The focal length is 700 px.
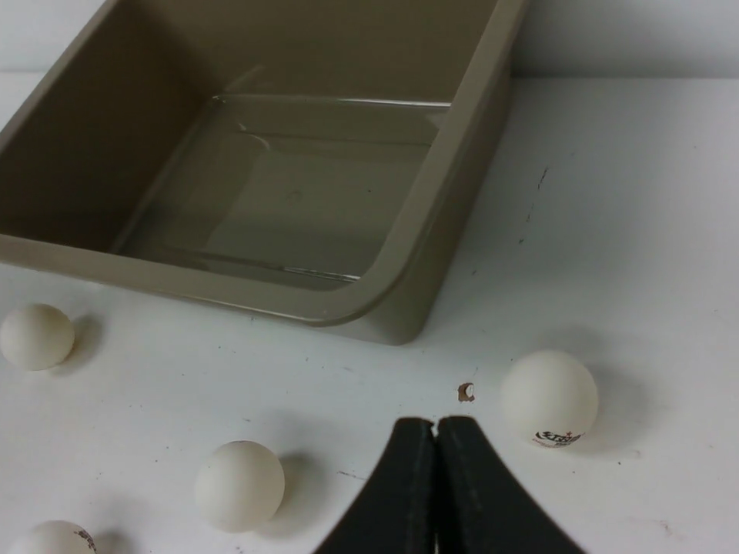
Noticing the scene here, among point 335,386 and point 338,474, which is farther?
point 335,386

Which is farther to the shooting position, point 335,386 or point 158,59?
point 158,59

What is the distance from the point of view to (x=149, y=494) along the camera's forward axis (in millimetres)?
367

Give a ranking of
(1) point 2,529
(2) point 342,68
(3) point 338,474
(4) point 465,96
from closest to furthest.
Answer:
(4) point 465,96
(3) point 338,474
(1) point 2,529
(2) point 342,68

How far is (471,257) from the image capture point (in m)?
0.369

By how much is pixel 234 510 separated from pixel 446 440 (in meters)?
0.233

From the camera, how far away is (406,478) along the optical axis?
0.092 metres

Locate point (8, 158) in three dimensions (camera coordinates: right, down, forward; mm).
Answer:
(-219, -72, 443)

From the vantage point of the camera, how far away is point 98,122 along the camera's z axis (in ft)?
1.591

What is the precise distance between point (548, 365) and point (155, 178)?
0.345 meters

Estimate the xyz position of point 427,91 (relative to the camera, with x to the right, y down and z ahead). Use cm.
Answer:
(3.7, -11.9, 44.9)

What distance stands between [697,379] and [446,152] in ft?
0.471

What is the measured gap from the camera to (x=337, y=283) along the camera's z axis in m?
0.397

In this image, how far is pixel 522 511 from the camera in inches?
3.27

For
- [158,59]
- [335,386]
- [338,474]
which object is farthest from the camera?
[158,59]

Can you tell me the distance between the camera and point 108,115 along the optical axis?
49.0 centimetres

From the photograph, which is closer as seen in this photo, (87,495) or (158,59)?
(87,495)

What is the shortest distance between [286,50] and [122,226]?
166 mm

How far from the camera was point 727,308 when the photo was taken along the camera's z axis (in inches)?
11.84

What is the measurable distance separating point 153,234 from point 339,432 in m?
0.219

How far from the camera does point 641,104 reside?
15.13 inches

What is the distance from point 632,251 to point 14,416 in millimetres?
371

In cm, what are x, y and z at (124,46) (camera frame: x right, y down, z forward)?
(-16.8, -15.8, 49.6)
